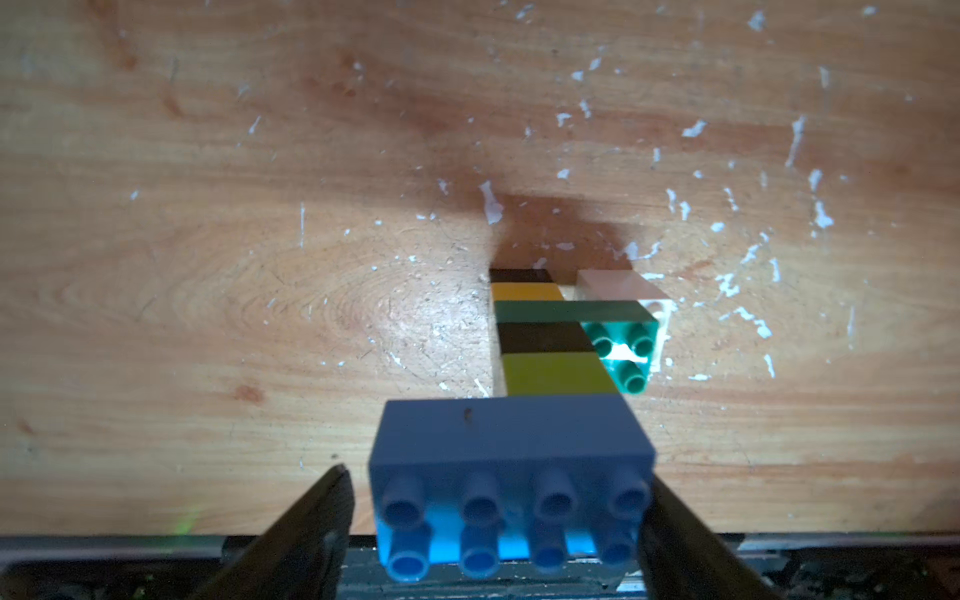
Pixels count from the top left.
In the real world, the longest dimension of the blue brick is about 5.9 centimetres.
